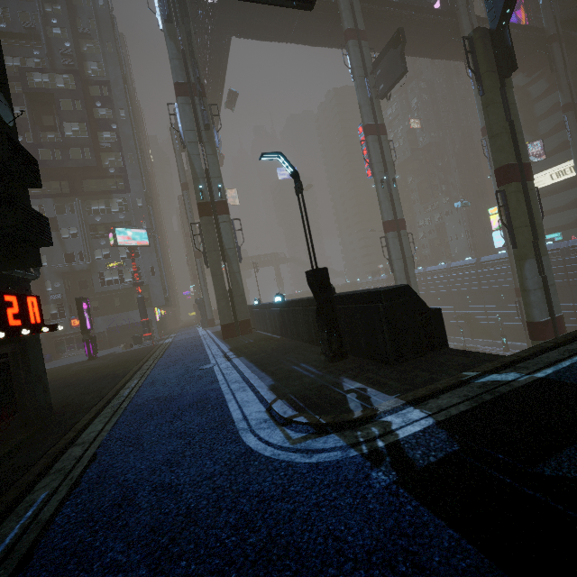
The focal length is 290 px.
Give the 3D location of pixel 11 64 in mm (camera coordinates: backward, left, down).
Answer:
(-34250, 32912, -26597)

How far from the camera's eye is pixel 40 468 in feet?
18.2

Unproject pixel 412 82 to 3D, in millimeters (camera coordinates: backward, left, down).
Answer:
(-67188, -28870, -47976)

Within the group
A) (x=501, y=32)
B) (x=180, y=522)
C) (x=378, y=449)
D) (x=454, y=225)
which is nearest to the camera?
(x=180, y=522)

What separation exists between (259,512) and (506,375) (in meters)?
5.19

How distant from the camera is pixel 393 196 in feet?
87.1

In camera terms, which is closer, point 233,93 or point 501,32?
point 501,32

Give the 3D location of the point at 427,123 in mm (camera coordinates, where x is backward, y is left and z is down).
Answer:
(-66250, -31986, -37990)

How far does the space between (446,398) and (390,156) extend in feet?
87.9

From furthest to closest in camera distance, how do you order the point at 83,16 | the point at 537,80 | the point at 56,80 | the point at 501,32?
the point at 537,80 > the point at 83,16 > the point at 56,80 > the point at 501,32

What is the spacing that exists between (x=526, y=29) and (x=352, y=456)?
57.5 metres

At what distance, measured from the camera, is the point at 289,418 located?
18.2 feet

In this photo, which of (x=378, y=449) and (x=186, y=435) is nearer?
(x=378, y=449)

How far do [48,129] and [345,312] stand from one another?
45.0 meters

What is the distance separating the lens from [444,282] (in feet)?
182

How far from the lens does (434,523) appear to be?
2723mm

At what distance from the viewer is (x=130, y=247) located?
29.4 meters

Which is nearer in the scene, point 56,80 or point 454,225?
point 56,80

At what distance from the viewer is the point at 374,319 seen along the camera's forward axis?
7.79 meters

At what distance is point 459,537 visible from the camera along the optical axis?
2533 mm

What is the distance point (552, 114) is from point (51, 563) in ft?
227

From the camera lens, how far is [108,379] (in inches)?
542

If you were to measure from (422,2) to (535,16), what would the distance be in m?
26.2
